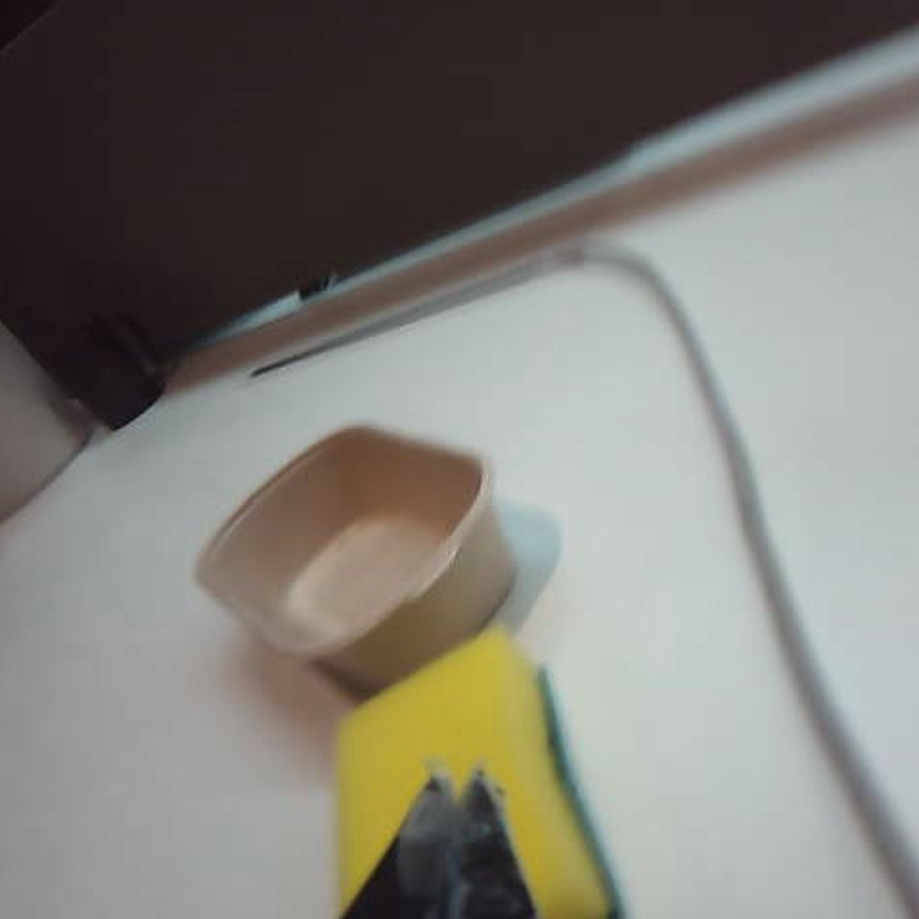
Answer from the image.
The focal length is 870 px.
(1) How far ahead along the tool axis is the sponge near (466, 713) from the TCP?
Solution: ~0.13 m.
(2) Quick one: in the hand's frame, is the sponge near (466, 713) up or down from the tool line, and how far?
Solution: Down: 0.13 m.
